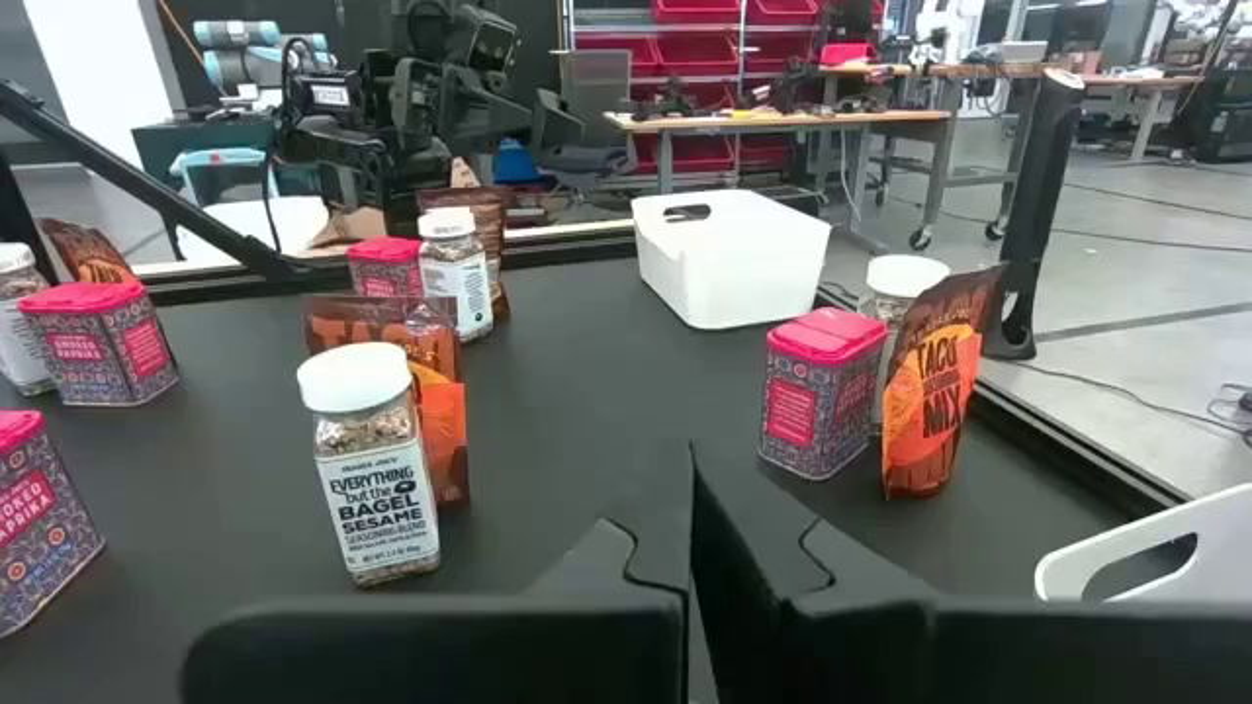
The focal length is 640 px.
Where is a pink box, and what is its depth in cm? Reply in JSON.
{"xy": [824, 345], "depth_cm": 33.9}
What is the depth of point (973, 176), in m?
3.77
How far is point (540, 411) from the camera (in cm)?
44.4
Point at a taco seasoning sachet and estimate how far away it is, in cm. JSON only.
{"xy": [932, 368], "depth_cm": 32.8}
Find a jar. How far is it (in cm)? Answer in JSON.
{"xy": [355, 380], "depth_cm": 26.5}
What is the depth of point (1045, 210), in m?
2.19
